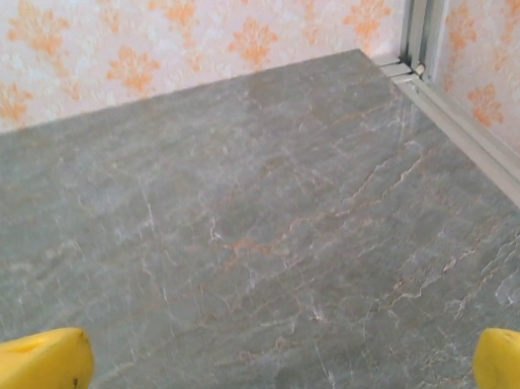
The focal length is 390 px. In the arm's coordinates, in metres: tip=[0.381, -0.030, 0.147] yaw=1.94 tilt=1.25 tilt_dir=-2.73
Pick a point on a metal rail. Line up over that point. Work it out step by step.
Metal rail: at (496, 145)
Going straight down, the gripper lands: below the picture
Offset right in the picture ≈ 0.185 m
Offset up in the picture ≈ 0.256 m
Picture right, in the arm's axes = (cos(yaw), sin(yaw)) = (cos(1.94), sin(1.94)) = (-0.361, 0.933)
Picture up, in the arm's axes = (-sin(yaw), cos(yaw)) = (-0.933, -0.361)
Move = offset right * picture right + offset up * picture up = 0.185 * (-0.361, 0.933) + 0.256 * (-0.933, -0.361) = (-0.306, 0.080) m
Goal = tip + move = (0.381, -0.030) + (-0.306, 0.080) = (0.075, 0.050) m
Distance to move = sqrt((-0.306)^2 + 0.080^2) = 0.316 m
Already lined up (within 0.02 m)? 0.316 >= 0.02, so no
